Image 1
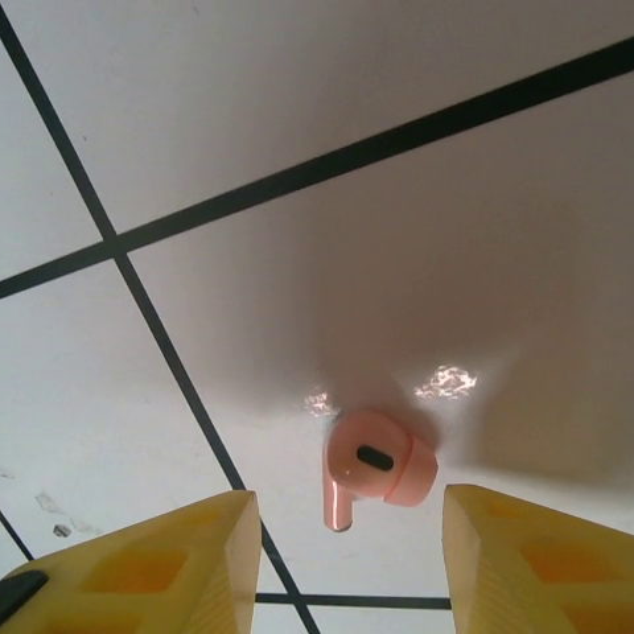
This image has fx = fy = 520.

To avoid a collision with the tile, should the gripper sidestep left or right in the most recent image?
right
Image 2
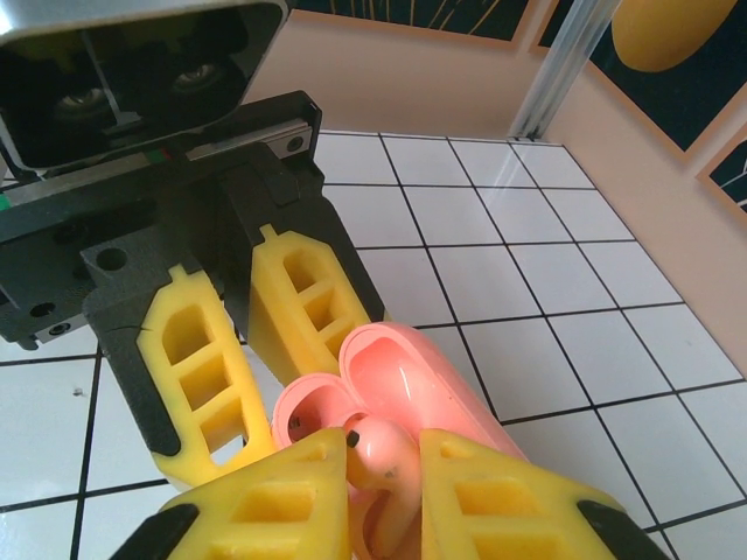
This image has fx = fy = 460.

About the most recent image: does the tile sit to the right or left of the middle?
right
